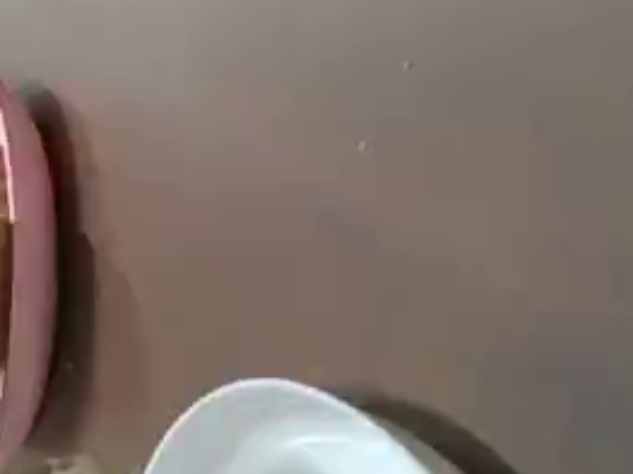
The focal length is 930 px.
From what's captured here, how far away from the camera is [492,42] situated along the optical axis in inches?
7.12

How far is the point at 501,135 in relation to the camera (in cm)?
17.7

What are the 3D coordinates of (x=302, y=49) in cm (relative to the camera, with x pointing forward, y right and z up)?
(23.5, -0.4, 4.6)

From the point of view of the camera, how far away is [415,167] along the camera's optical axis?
7.74 inches

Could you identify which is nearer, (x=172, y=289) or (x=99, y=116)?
(x=172, y=289)

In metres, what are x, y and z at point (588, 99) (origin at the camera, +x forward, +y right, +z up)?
(0.162, 0.043, 0.022)

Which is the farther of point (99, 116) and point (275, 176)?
point (99, 116)

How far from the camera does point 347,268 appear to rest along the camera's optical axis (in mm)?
215

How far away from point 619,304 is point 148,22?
21.0 centimetres

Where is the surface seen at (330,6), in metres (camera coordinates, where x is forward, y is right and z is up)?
(0.225, 0.002, 0.053)

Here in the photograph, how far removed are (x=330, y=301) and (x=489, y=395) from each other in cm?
5.4

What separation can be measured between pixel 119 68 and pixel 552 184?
0.687 feet

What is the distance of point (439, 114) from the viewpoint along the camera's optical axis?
0.192 m

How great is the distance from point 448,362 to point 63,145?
0.822 feet

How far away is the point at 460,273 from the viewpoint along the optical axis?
18.4 centimetres

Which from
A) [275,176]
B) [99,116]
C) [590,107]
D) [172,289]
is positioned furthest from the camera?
[99,116]

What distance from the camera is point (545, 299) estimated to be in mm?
167

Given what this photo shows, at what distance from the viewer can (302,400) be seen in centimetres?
20.0

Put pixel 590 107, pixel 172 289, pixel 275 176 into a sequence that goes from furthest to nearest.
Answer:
pixel 172 289, pixel 275 176, pixel 590 107

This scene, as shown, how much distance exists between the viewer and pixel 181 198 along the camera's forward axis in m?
0.289

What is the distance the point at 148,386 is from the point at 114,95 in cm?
11.0

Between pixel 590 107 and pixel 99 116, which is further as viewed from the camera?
pixel 99 116

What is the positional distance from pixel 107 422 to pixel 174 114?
119 mm
